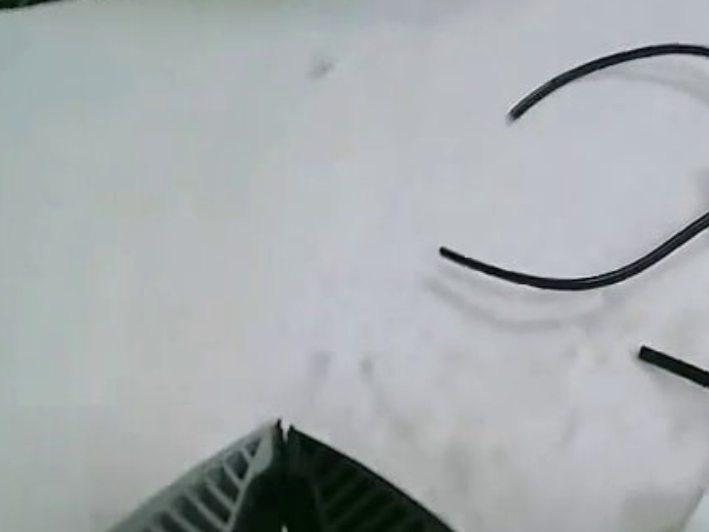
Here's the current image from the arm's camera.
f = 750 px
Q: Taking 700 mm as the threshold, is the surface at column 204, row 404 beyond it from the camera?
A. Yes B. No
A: B
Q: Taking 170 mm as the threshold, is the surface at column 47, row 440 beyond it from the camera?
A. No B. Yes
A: B
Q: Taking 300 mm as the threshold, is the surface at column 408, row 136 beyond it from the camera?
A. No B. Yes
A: B
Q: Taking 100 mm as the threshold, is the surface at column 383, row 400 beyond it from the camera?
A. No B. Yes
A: B
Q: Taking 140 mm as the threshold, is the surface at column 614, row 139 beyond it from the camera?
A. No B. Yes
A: B
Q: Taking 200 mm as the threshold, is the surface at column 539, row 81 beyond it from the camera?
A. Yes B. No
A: A
